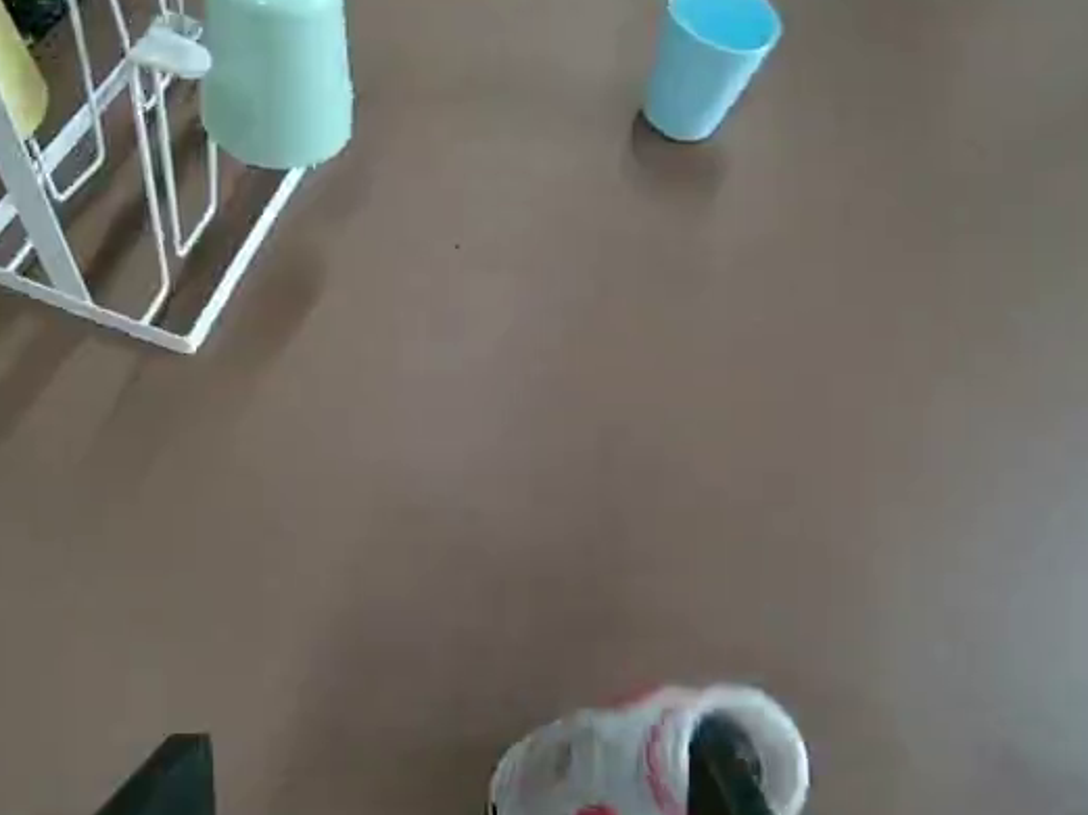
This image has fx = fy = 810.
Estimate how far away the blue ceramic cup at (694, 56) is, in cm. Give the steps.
True size ≈ 6.8 cm
Edge pixels: (656, 48), (756, 70)
Apparent size = √((756 - 656)² + (70 - 48)²) = 102 px
Distance = focal length · true size / apparent size = 810 · 6.8 / 102 = 54.0 cm
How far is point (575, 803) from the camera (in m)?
0.260
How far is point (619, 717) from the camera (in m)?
0.248
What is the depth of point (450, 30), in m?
0.595
